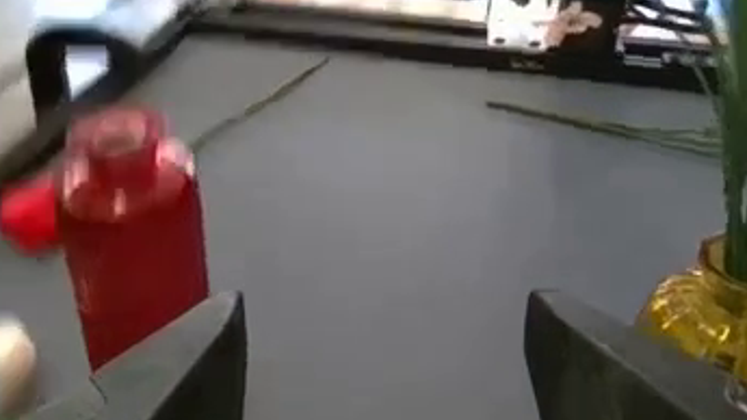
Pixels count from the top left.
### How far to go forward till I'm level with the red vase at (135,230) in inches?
5.0in

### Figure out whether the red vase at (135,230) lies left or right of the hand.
left

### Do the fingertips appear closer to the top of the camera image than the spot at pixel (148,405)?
yes

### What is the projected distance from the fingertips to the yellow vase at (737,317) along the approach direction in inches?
4.0in

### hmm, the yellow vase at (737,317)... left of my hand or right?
right

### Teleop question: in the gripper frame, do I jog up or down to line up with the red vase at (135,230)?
down

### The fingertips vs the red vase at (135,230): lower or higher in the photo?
lower

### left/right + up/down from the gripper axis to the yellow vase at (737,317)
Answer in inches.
right by 4.8in, down by 2.1in

